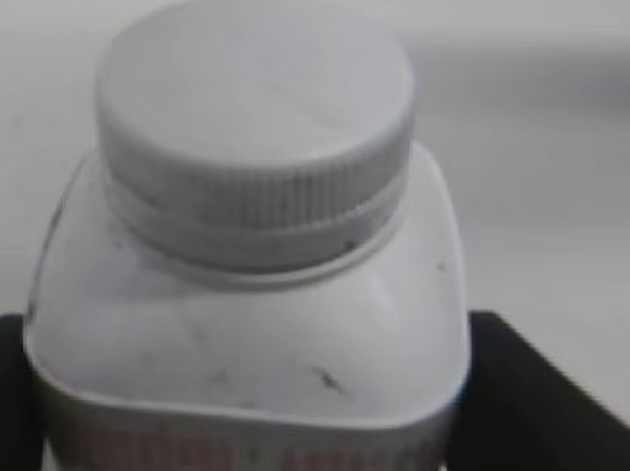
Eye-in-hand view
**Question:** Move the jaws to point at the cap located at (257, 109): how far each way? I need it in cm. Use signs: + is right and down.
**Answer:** [0.1, -4.0]

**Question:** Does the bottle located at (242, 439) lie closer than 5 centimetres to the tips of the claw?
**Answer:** yes

